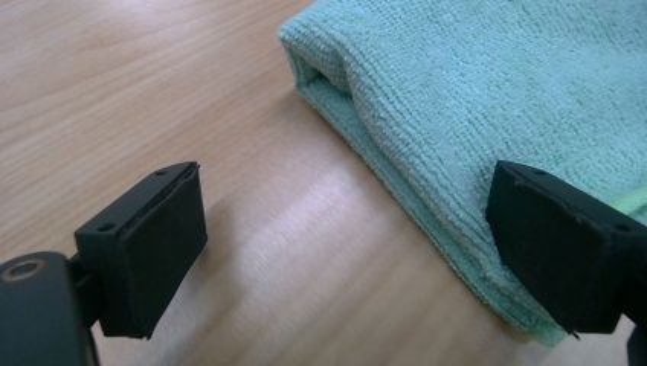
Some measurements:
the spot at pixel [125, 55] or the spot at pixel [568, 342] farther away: the spot at pixel [125, 55]
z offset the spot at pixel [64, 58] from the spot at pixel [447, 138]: 3.7 centimetres
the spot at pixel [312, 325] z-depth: 9.4 centimetres
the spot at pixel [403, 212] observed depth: 10.6 centimetres
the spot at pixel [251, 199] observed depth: 10.9 centimetres
